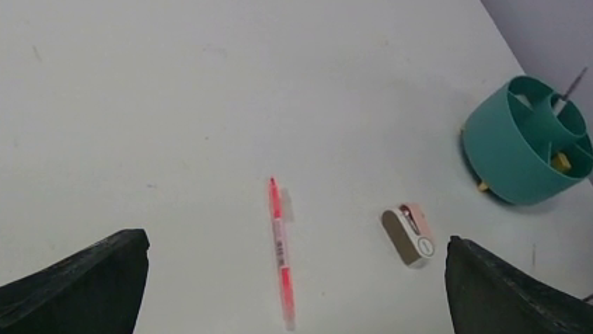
1. How far ahead, along the approach direction, is the pink-red pen from the gripper fingers?
The axial distance from the jaws to the pink-red pen is 6.1 inches.
2. You're trying to reach the pink-red pen. Move left or right?
The pink-red pen lies to the gripper's left.
